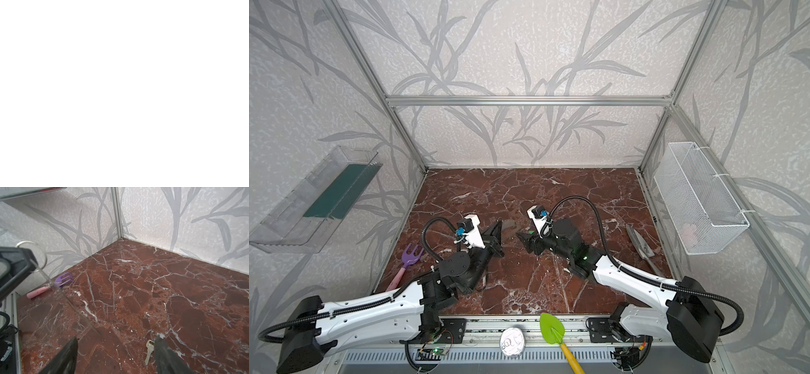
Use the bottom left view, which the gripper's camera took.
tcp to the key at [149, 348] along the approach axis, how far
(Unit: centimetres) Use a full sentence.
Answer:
The forward offset of the key at [149, 348] from the gripper's fingertips along the tool axis is 10.5 centimetres.
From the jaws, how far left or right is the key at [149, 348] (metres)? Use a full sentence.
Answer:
The left/right displacement of the key at [149, 348] relative to the tool tip is 0.091 metres right.
